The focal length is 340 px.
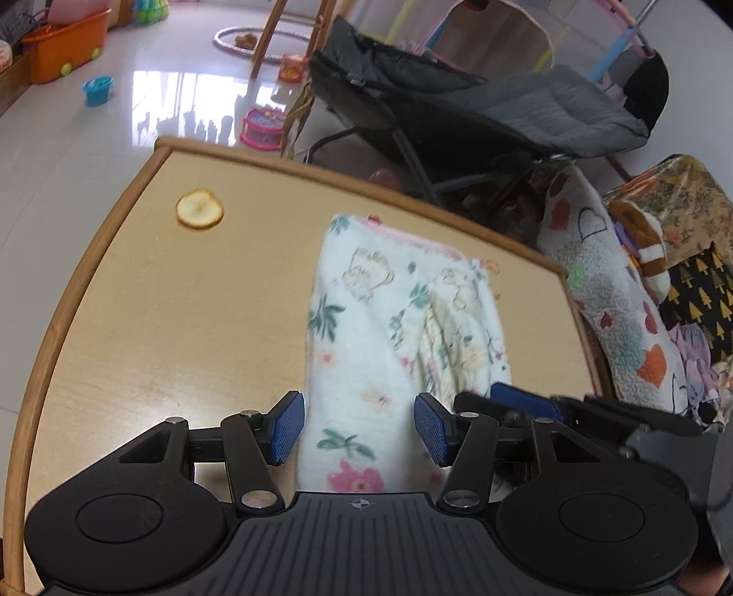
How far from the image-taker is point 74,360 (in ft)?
0.48

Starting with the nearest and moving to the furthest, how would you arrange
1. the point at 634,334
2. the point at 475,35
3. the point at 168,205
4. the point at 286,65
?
the point at 168,205, the point at 634,334, the point at 286,65, the point at 475,35

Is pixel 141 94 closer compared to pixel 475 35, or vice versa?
pixel 141 94

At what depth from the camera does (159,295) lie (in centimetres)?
18.9

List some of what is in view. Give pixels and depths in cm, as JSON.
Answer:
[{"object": "wooden table", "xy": [183, 298], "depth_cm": 19.5}, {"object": "yellow round slice", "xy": [200, 209], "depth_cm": 22.9}, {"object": "quilted cloth", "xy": [609, 294], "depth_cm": 75.6}]

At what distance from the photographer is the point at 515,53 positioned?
172.3cm

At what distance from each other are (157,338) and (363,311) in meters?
0.12

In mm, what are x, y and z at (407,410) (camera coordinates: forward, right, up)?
(172, 23, -47)

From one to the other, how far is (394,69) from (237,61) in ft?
3.74

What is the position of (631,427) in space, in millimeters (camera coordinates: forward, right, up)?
(135, 144, -58)

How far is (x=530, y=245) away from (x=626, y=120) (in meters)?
0.63

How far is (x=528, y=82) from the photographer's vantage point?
79.1 cm

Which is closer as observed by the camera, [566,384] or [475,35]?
[566,384]

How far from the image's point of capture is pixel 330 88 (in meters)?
0.52

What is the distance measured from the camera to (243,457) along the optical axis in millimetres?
77

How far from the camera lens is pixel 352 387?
6.83 inches

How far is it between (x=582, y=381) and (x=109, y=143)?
4.403ft

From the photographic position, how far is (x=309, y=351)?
0.670 ft
